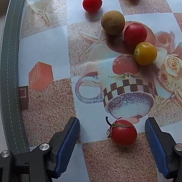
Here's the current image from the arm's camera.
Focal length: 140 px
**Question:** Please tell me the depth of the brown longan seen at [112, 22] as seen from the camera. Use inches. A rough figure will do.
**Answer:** 5 inches

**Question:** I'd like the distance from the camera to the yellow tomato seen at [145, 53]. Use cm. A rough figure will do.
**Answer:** 11 centimeters

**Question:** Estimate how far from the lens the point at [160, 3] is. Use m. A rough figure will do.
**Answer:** 0.14 meters

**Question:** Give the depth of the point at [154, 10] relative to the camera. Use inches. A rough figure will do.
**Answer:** 5 inches

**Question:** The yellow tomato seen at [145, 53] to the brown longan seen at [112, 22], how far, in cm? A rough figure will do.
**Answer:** 4 centimeters

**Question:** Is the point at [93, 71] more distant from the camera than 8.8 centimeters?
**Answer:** yes

